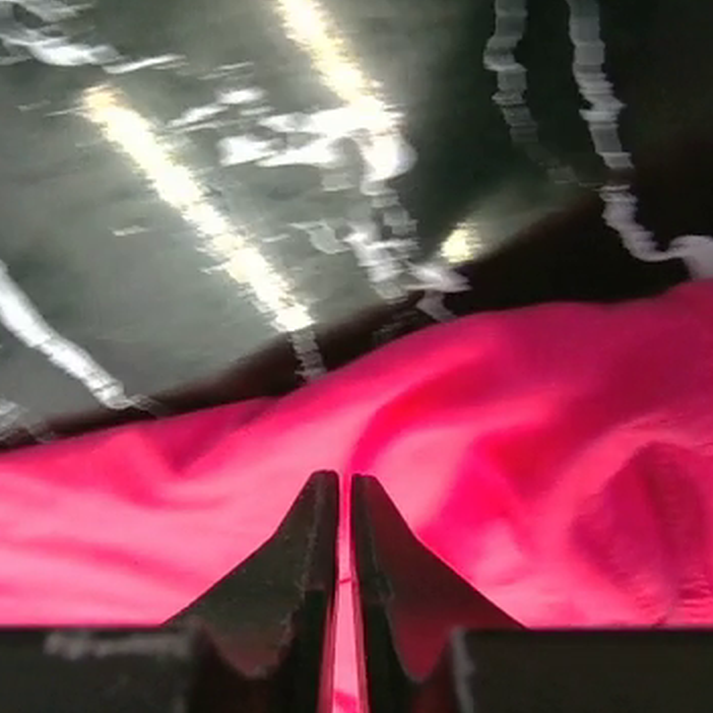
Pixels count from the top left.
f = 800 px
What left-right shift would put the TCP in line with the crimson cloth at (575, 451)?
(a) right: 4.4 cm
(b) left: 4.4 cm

a

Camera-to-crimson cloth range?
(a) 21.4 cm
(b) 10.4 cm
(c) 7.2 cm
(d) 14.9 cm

d

